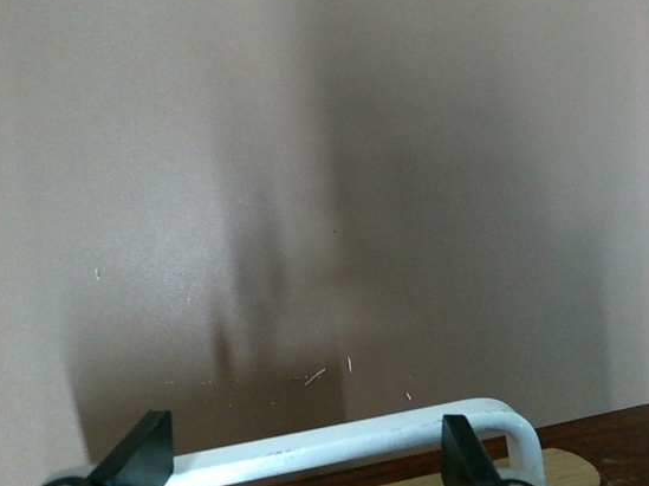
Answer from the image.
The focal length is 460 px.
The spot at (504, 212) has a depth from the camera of 30.3 centimeters.
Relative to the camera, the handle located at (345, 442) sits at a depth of 15.6 centimeters.
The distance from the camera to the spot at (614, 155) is 30.6 centimeters.
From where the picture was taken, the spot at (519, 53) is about 29.3 centimeters away.
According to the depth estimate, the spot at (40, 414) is 28.5 centimeters from the camera.
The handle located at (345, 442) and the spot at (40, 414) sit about 22.8 centimeters from each other.
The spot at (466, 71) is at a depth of 29.1 centimeters.
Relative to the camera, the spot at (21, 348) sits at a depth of 28.0 centimeters.
